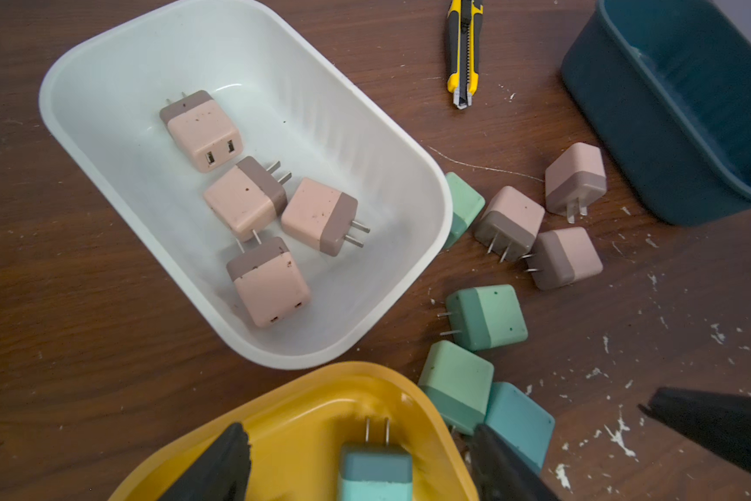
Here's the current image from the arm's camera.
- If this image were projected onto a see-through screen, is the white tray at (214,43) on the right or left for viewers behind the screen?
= right
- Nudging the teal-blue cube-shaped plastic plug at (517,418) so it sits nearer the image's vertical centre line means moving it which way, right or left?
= left
